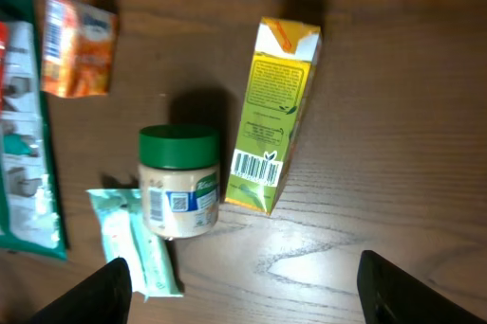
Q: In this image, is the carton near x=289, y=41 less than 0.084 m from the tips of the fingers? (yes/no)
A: no
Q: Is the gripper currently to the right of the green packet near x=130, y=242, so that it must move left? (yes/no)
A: yes
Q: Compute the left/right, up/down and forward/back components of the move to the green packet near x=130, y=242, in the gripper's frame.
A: Shift 109 mm left, 124 mm down and 178 mm forward.
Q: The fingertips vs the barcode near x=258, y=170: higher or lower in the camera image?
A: In the camera image, the fingertips appear lower than the barcode near x=258, y=170.
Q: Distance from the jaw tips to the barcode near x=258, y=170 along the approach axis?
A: Around 127 mm forward.
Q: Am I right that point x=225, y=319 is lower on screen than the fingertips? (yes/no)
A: Yes.
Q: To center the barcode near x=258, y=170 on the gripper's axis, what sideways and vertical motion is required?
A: The sideways and vertical offset from the gripper's axis to the barcode near x=258, y=170 is 14 mm right and 20 mm down.
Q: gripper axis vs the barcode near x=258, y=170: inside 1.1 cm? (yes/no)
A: no
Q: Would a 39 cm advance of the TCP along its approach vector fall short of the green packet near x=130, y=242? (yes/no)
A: no
